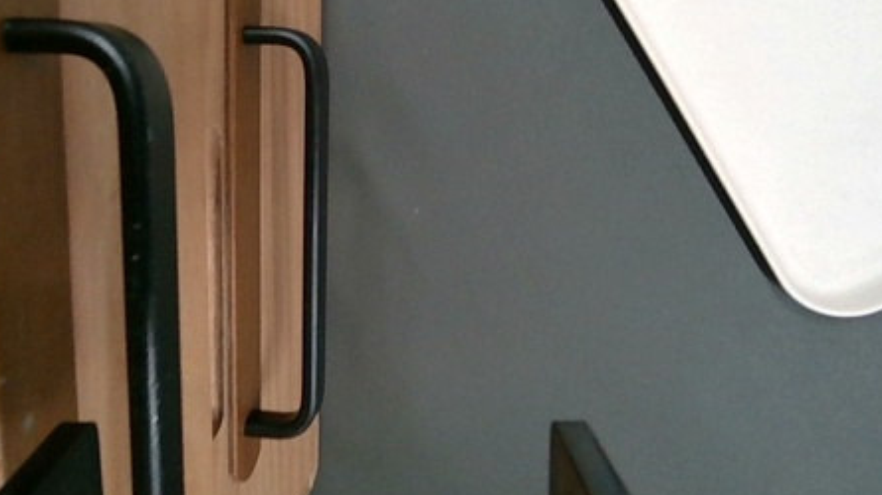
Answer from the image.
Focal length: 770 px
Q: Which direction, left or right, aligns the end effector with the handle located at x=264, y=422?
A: left
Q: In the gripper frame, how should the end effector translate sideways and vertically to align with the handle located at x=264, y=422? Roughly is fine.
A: left by 1 in / down by 3 in
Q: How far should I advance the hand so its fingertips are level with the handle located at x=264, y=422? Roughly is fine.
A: 6 in
